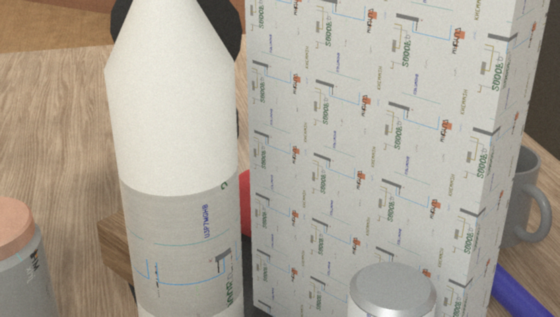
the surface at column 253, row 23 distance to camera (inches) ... 17.8
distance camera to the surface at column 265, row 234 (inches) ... 21.0
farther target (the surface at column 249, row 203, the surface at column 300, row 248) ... surface at column 249, row 203
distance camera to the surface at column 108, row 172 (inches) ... 30.8
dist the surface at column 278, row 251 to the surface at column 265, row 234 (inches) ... 0.7
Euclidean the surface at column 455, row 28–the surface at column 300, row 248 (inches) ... 8.8
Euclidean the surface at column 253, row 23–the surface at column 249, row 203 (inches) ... 8.8
